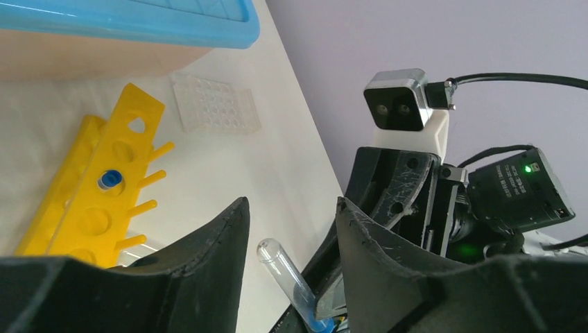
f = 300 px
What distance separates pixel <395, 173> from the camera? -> 8.0 inches
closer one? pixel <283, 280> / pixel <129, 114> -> pixel <283, 280>
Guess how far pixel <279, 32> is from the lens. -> 31.6 inches
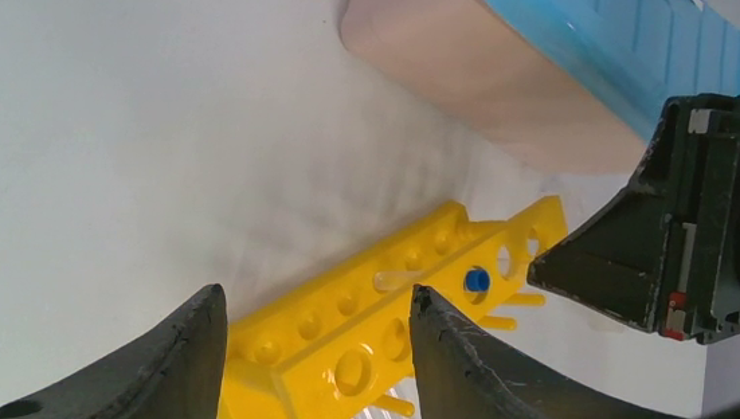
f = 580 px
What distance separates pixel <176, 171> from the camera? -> 12.1 inches
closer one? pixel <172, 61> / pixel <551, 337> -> pixel <172, 61>
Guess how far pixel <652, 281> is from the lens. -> 9.8 inches
